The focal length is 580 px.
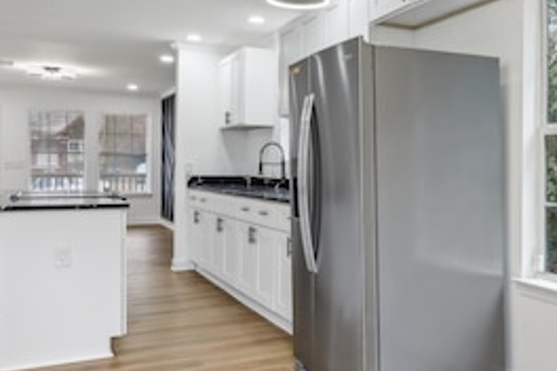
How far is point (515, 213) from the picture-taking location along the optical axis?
9.69ft

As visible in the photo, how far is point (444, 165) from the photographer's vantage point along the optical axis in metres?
2.87

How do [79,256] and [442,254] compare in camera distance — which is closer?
[442,254]

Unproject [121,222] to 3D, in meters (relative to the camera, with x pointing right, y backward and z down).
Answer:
(-1.01, -4.02, 0.24)

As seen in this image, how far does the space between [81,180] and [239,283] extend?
724 centimetres

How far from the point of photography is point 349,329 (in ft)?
9.35

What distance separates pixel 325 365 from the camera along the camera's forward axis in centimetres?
309

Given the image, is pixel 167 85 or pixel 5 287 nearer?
pixel 5 287

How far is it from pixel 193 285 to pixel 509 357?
3768 millimetres

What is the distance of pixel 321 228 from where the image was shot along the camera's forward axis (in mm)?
3110

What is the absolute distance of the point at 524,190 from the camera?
2.90m

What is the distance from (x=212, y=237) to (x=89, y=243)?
87.7 inches

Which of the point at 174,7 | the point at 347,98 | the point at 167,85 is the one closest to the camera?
the point at 347,98

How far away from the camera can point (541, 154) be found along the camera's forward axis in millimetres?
2884

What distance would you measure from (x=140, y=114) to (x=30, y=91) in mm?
1899

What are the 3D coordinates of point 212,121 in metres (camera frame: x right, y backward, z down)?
(-0.74, -7.06, -0.77)

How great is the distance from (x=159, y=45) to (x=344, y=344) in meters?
5.20

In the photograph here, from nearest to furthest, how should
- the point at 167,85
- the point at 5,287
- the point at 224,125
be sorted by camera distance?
1. the point at 5,287
2. the point at 224,125
3. the point at 167,85

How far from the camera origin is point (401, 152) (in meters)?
2.79

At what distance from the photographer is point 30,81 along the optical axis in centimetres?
1071

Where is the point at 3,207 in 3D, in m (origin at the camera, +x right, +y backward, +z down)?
(-1.60, -3.70, 0.13)

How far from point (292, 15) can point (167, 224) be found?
6766 mm

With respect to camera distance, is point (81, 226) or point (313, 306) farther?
point (81, 226)
